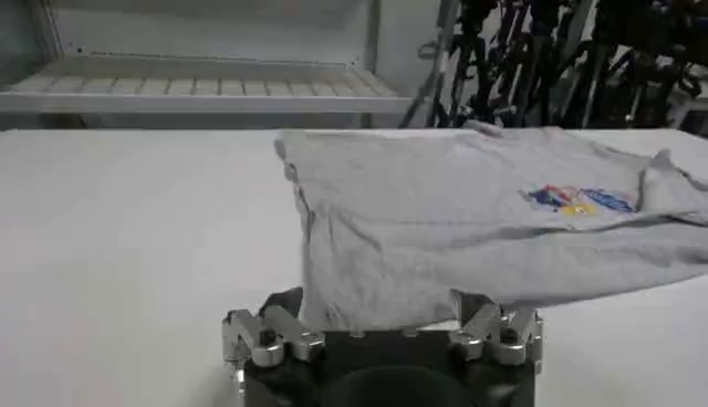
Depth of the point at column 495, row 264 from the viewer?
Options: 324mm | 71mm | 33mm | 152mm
324mm
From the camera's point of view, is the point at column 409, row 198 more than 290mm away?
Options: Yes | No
Yes
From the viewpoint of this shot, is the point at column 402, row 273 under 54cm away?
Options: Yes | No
Yes
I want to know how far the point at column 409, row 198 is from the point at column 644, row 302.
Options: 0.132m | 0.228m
0.228m
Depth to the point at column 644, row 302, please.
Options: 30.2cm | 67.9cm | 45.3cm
30.2cm
